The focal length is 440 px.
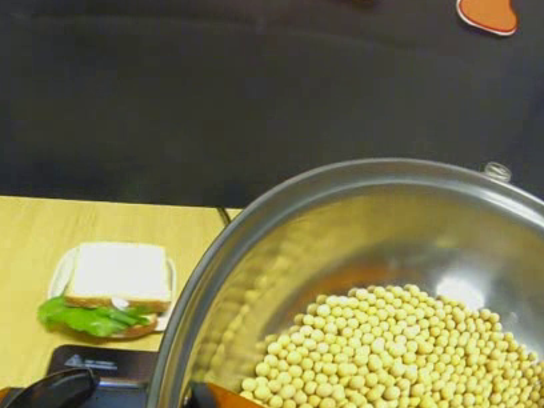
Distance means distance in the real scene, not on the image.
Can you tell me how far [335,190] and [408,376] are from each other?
4.50 inches

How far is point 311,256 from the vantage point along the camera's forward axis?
0.218 meters

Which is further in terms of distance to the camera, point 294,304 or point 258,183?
point 258,183

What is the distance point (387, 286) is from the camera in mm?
251

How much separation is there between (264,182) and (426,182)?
473 millimetres

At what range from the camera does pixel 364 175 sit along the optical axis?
0.214 metres

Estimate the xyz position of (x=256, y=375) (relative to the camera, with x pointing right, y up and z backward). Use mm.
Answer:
(-1, -90, -188)

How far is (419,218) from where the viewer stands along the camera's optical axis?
24.3 cm

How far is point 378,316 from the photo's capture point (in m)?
0.230

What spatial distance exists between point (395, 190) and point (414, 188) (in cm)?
1.4

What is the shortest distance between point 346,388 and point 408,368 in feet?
0.135

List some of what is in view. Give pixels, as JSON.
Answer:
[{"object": "sandwich", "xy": [110, 294]}]

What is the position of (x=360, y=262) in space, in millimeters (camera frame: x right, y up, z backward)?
(53, -36, -242)

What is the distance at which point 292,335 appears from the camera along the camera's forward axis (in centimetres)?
20.8

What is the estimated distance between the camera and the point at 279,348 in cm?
19.9

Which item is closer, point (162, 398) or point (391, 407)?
point (162, 398)

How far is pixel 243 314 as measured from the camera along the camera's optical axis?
187 millimetres
